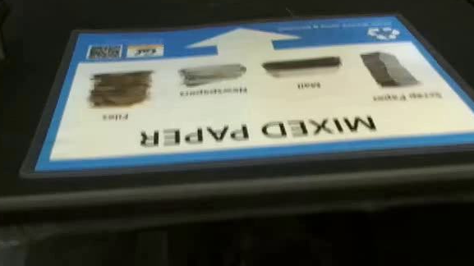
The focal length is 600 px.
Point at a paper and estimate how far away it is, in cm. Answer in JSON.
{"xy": [241, 92], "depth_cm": 42.2}
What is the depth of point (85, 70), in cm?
46.4
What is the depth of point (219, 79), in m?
0.44
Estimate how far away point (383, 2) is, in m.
0.57
